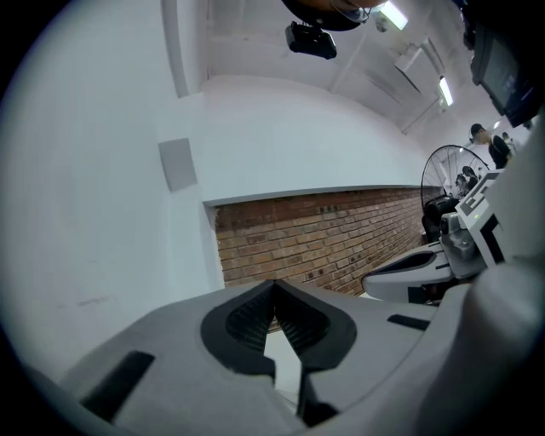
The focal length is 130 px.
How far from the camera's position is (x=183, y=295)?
0.42 meters

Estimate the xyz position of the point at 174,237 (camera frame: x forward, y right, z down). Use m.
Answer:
(0.474, -0.426, 0.082)

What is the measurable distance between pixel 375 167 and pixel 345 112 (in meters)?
0.86

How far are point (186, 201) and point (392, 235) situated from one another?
1.69 m

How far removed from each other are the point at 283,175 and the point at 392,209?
1326 mm

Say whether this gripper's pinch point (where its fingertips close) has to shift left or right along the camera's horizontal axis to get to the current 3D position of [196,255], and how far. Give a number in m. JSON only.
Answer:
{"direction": "left", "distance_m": 0.331}

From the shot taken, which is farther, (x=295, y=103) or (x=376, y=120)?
(x=376, y=120)

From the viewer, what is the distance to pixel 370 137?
47.00 inches

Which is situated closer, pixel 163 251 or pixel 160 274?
pixel 160 274

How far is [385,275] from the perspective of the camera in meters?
0.10

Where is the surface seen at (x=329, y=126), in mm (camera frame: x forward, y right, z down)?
(1011, 537, -874)

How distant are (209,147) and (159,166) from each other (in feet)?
1.06

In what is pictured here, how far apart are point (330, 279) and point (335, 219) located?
0.44 meters

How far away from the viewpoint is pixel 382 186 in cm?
99.1

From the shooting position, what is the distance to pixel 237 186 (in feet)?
2.13

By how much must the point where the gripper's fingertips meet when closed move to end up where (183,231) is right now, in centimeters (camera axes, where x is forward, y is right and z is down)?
(38.2, -39.9, 0.3)

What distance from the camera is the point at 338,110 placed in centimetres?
120.1

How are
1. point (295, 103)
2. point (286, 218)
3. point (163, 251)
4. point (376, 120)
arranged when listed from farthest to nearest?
point (376, 120) > point (295, 103) > point (286, 218) > point (163, 251)

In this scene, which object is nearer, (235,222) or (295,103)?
(235,222)

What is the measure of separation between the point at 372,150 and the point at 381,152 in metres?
0.19

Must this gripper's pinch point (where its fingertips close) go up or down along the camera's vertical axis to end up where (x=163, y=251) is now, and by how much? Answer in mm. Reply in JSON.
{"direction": "down", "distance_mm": 78}

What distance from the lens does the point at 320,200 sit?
0.93 metres

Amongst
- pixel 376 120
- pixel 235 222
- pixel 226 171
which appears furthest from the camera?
pixel 376 120

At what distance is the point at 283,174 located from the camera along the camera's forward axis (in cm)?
73.1

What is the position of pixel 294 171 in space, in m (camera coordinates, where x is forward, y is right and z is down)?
(0.755, 0.127, -0.287)

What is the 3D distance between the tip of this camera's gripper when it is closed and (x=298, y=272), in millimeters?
712

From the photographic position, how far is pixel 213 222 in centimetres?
71.0
